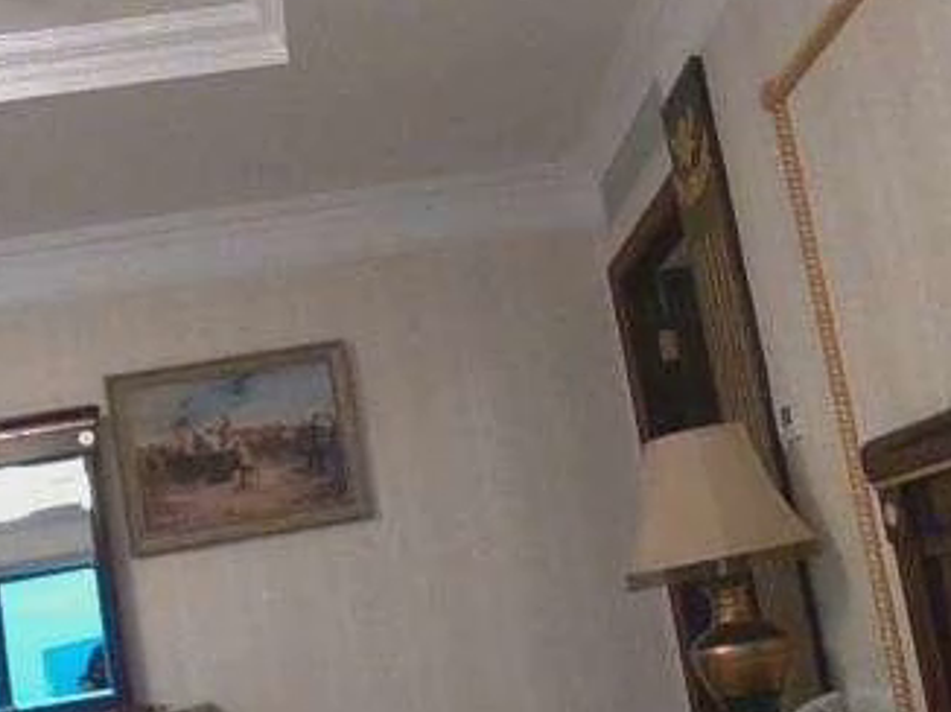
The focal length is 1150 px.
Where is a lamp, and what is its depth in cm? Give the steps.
Location: (713, 512)
Endpoints: (648, 445), (786, 665)
Size in pixels = sqrt((786 - 648)^2 + (665 - 445)^2) = 260 px
Actual size ≈ 56.2 cm
Distance from the camera = focal length * actual size / size in pixels = 1150 * 56.2 / 260 = 248.6 cm
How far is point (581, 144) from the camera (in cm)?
377.4
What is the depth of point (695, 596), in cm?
362.0
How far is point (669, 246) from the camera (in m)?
3.45
